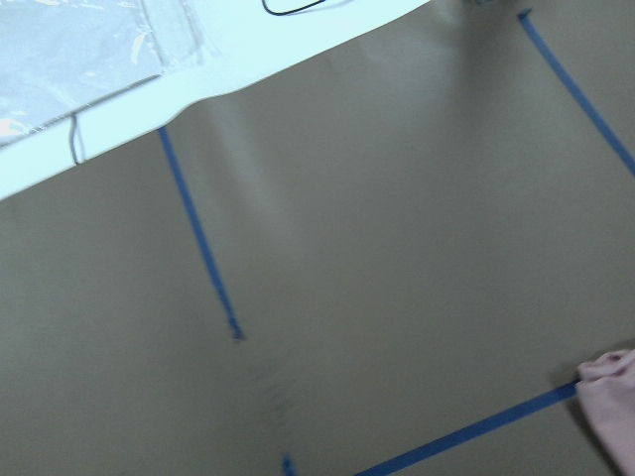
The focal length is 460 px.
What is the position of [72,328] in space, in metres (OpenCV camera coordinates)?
(-0.244, 0.088, 0.459)

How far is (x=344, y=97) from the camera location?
0.487 metres

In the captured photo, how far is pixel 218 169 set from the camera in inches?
19.13

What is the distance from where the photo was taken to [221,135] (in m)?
0.497

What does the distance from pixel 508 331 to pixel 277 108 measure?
0.318 meters

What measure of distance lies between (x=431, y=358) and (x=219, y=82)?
47.3cm

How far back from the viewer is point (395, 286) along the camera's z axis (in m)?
0.418

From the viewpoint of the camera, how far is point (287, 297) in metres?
0.432

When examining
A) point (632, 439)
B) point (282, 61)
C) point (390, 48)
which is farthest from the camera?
point (282, 61)

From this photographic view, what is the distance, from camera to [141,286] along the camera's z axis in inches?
18.11

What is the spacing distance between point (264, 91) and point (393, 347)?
303 mm

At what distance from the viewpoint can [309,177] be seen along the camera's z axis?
1.530 feet

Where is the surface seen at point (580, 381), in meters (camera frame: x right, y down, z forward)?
(0.212, 0.113, 0.371)

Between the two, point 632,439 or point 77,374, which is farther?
point 77,374

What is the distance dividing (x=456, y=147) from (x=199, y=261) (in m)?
0.276

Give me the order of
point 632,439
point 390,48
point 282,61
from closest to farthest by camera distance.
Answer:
point 632,439 → point 390,48 → point 282,61

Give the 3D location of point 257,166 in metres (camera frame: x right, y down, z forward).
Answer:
(-0.063, -0.078, 0.479)

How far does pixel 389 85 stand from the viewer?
0.483 meters

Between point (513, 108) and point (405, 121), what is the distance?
105 mm

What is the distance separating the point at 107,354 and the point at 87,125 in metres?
0.373

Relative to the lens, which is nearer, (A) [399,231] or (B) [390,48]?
(A) [399,231]

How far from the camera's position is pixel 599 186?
0.415 metres

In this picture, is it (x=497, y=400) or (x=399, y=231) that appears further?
(x=399, y=231)
